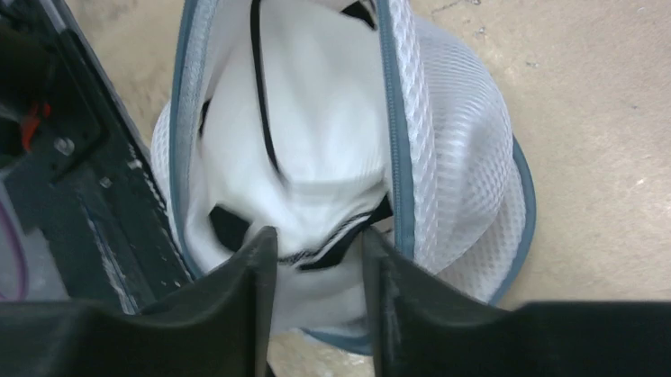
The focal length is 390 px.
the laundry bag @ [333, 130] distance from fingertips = 3.9 centimeters
